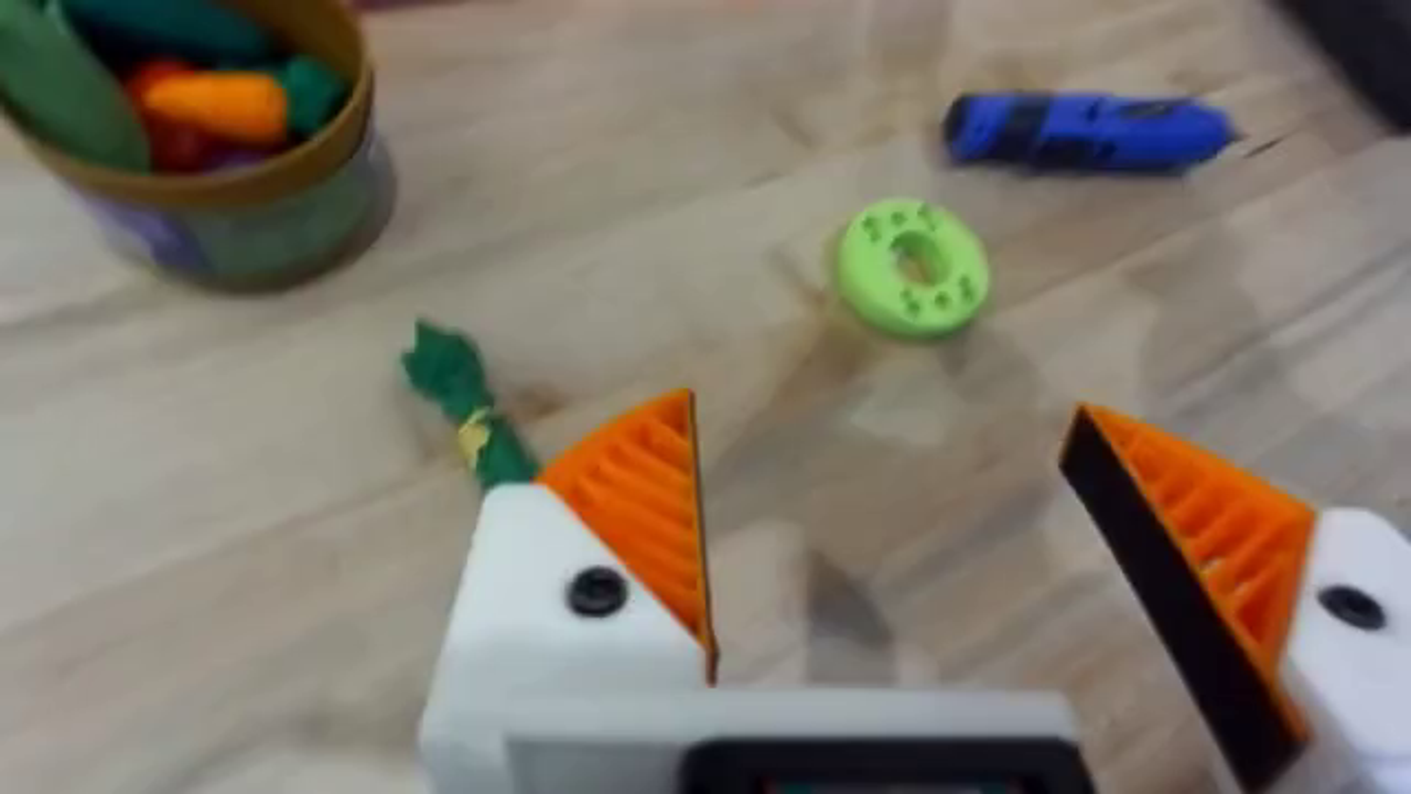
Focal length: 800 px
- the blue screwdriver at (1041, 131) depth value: 513 millimetres
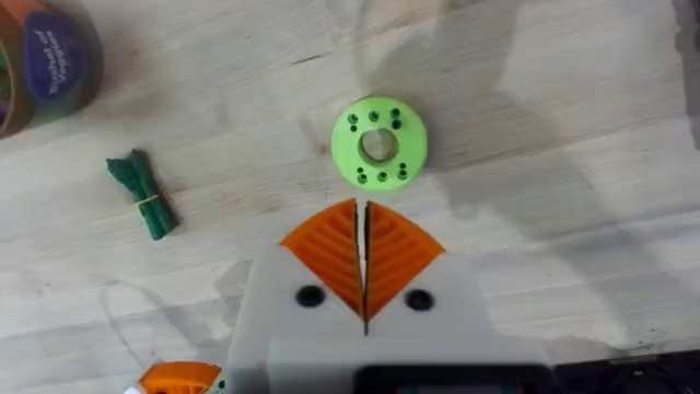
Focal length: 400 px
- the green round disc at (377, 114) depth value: 360 millimetres
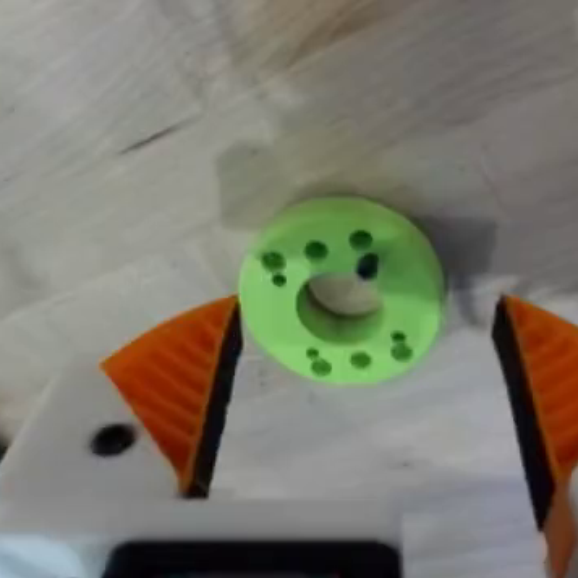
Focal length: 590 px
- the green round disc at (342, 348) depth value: 262 millimetres
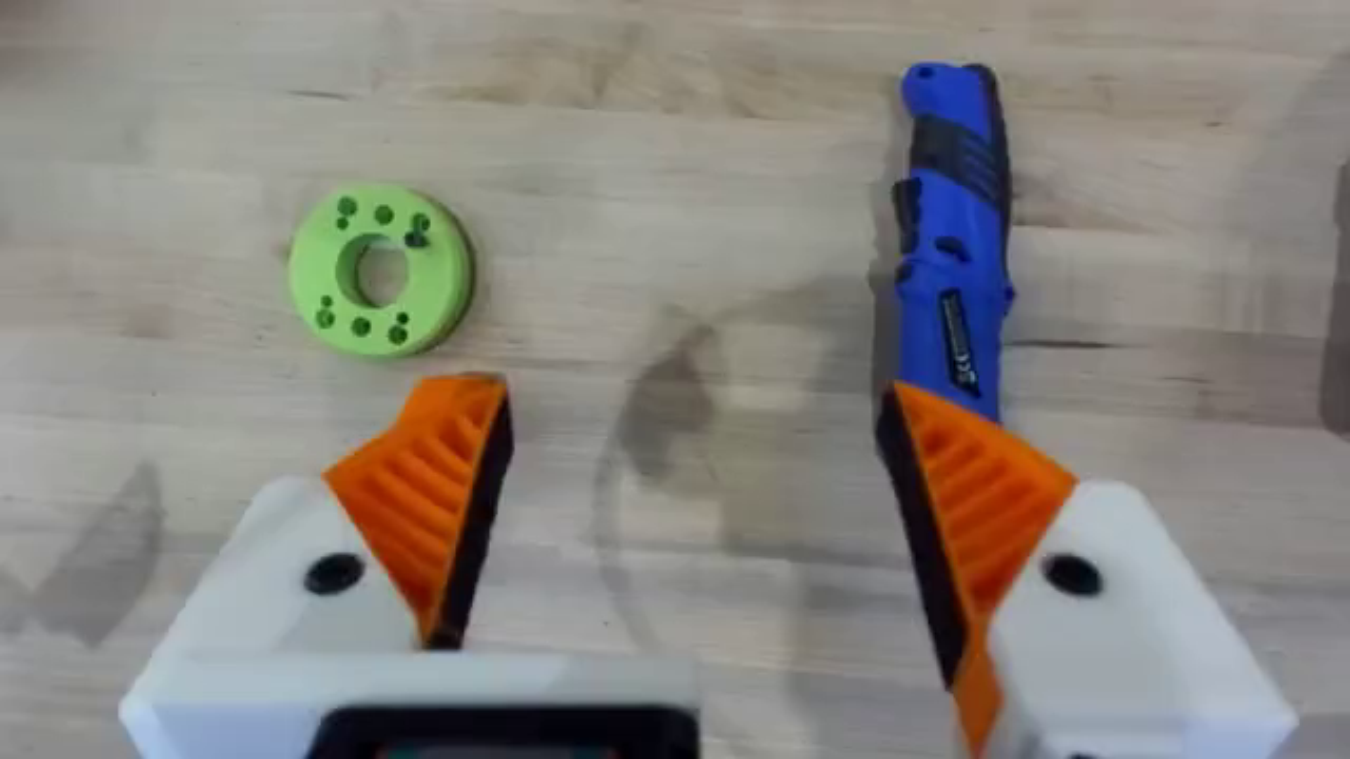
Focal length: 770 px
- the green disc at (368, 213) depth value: 386 millimetres
